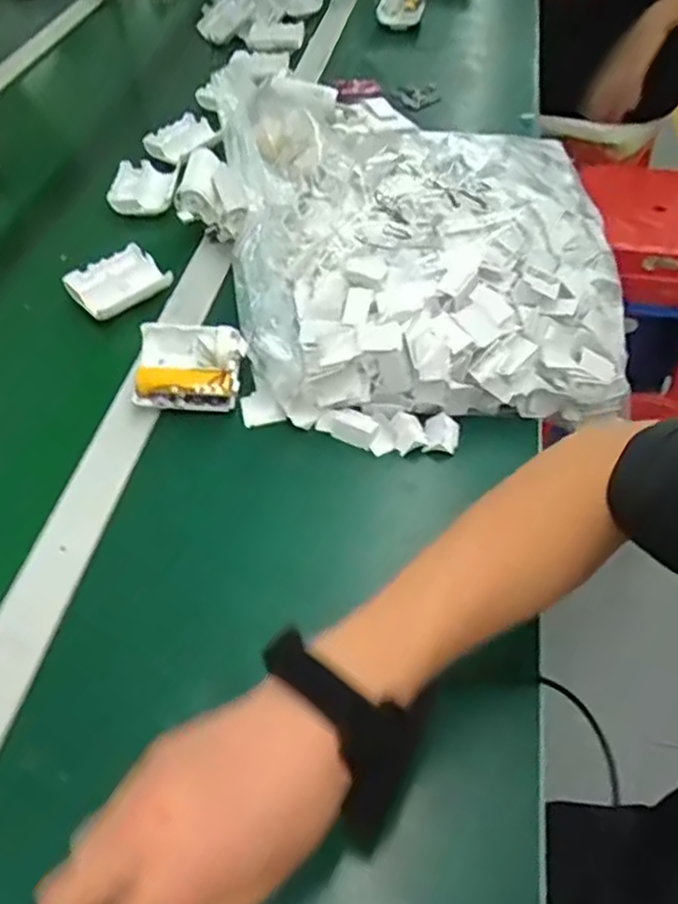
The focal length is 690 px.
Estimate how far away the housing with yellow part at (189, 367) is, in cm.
55.5
